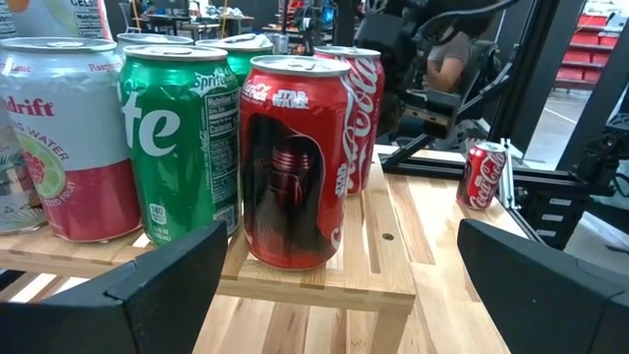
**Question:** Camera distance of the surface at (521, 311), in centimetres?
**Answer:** 7.9 centimetres

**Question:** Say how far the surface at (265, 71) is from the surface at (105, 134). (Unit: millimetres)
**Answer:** 102 millimetres

